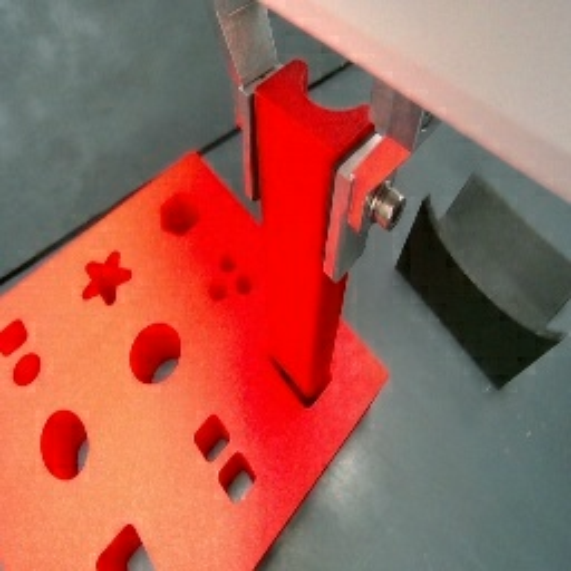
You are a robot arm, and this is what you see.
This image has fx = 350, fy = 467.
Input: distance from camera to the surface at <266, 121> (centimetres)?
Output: 13
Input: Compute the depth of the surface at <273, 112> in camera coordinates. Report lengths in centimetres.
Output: 13
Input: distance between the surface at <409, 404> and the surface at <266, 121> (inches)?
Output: 9
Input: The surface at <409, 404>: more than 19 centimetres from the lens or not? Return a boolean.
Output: True
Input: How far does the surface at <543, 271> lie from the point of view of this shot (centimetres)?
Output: 32
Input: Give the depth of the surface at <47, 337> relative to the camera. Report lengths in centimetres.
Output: 25
